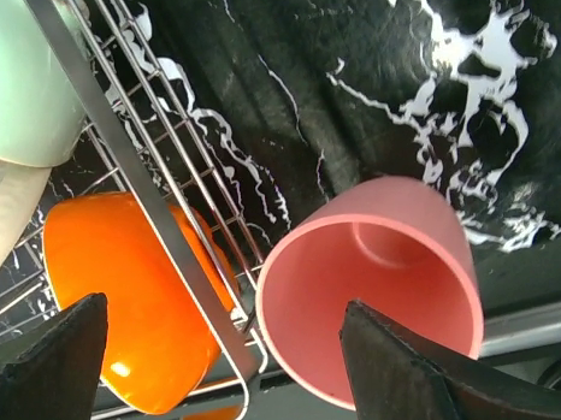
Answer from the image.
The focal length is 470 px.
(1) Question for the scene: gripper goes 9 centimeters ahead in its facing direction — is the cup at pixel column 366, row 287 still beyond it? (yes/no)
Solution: no
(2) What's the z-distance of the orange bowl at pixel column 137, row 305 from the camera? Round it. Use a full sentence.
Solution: The distance between the lens and the orange bowl at pixel column 137, row 305 is 19 centimeters.
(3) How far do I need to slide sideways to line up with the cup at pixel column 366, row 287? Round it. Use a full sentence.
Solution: In the left-right direction, the cup at pixel column 366, row 287 is displaced from the claw by 7 centimeters to the right.
